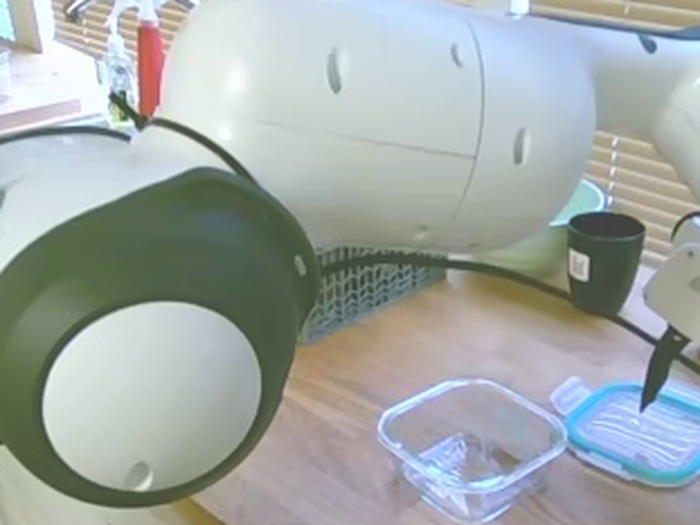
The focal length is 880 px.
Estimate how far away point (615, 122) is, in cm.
53.1
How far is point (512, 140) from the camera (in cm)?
34.6
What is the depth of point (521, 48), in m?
0.35
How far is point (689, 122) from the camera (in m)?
0.53
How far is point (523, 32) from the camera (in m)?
0.36
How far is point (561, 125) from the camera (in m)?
0.36
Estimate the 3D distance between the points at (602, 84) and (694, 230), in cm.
20.1
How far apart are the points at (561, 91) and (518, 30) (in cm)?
3.2
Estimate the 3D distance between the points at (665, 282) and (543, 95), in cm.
35.4
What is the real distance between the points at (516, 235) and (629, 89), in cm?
18.1
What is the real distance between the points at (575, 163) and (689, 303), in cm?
33.2
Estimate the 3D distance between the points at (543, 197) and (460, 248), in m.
0.04
